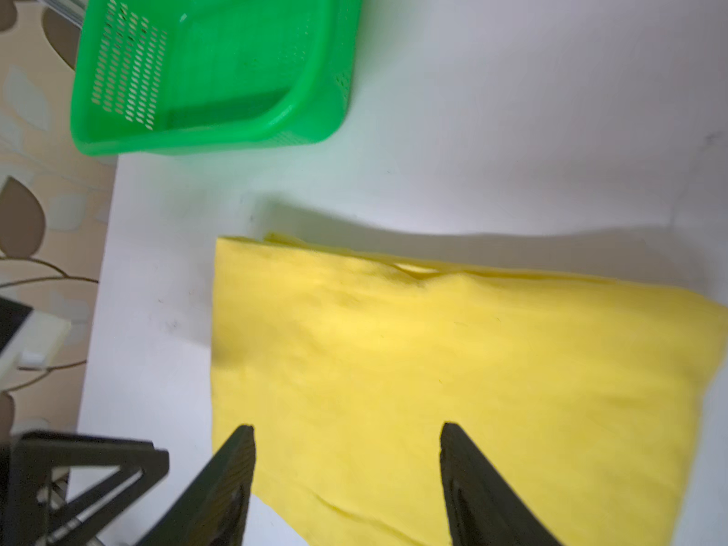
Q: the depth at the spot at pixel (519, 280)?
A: ~19.7 centimetres
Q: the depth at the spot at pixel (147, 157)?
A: ~44.2 centimetres
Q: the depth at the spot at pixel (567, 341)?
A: ~19.1 centimetres
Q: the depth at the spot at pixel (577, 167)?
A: ~22.0 centimetres
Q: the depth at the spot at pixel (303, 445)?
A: ~26.8 centimetres
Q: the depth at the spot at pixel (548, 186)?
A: ~22.6 centimetres
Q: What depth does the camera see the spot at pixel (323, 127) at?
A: ~27.6 centimetres
